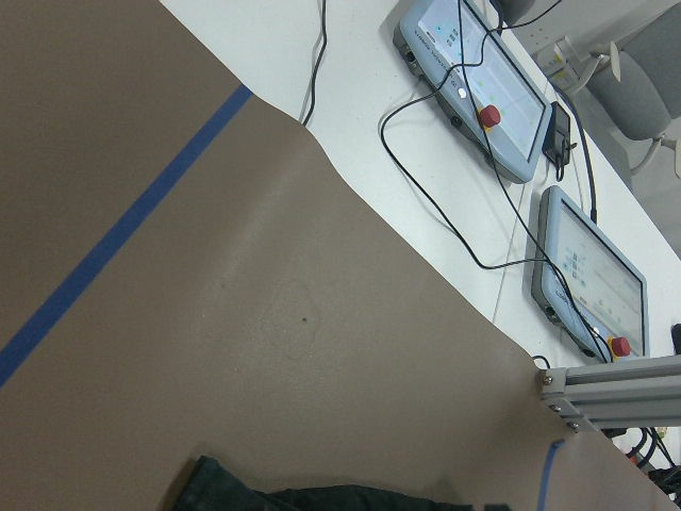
1. What's the z-distance of the surface at (362, 56) from the camera? Measure in centimetres.
62.0 cm
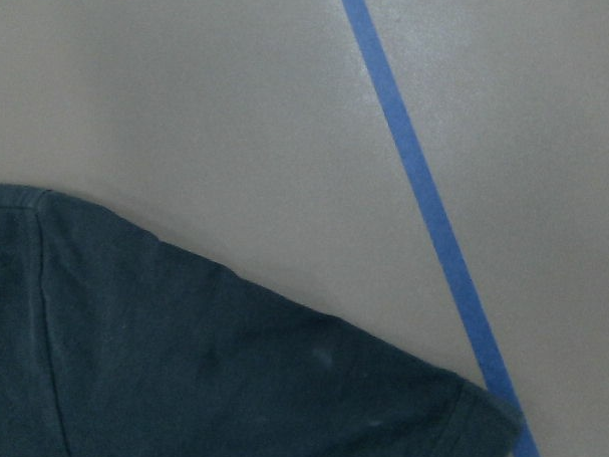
2. What's the z-distance of the surface at (599, 375) from the camera? Measure in centimetres.
18.4 cm
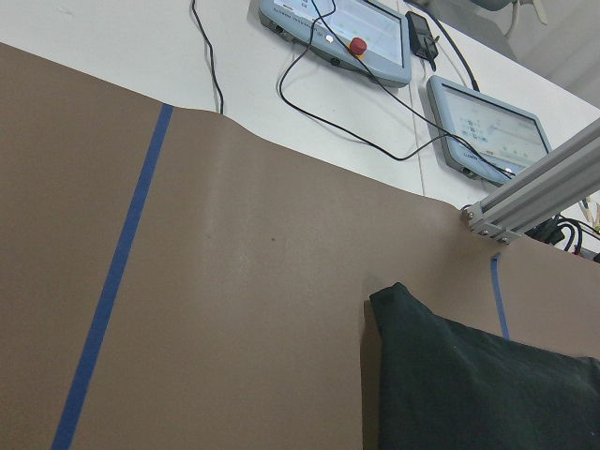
3. What's the z-distance of the surface at (547, 286) from the camera? Measure in centimetres.
55.0 cm
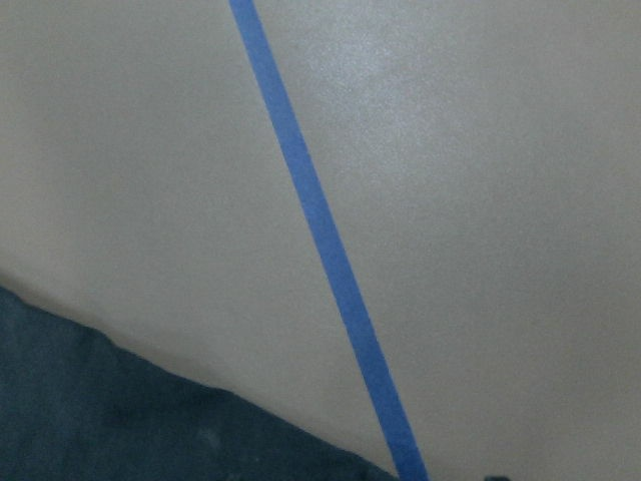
4. What's the z-distance of the surface at (537, 256) from the camera? Measure in centimetres.
16.8 cm
